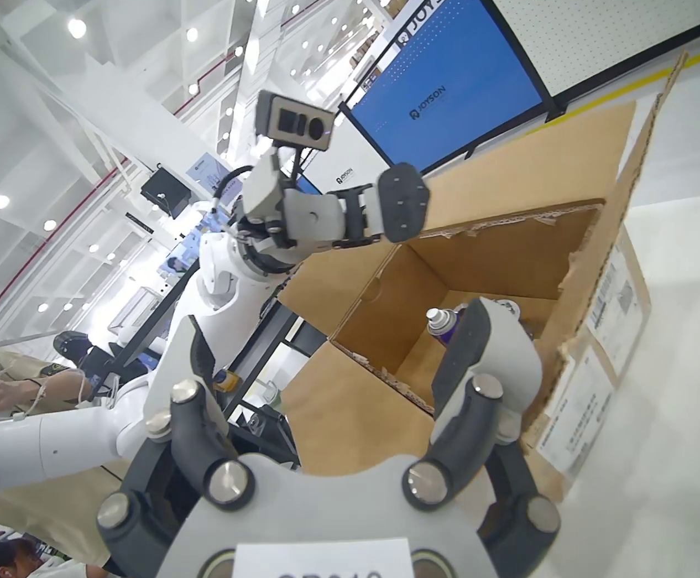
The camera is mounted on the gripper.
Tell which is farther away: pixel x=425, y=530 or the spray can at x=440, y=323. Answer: The spray can at x=440, y=323.
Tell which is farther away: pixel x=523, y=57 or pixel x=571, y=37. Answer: Pixel x=523, y=57.
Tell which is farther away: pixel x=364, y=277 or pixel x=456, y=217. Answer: Pixel x=364, y=277.
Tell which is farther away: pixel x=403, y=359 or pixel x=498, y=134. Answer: Pixel x=498, y=134.
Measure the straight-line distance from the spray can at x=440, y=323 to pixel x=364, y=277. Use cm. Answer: 16.9 centimetres.
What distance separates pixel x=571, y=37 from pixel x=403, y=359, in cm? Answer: 230.7 centimetres.
